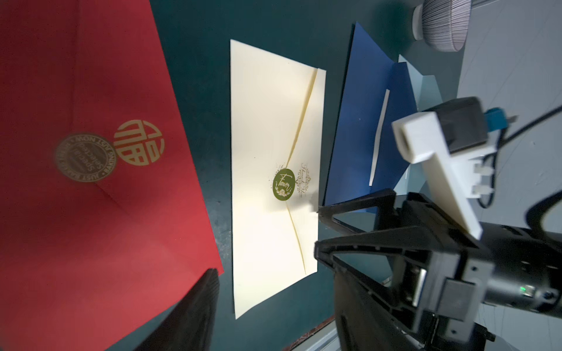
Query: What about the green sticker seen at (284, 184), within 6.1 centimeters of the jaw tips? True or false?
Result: False.
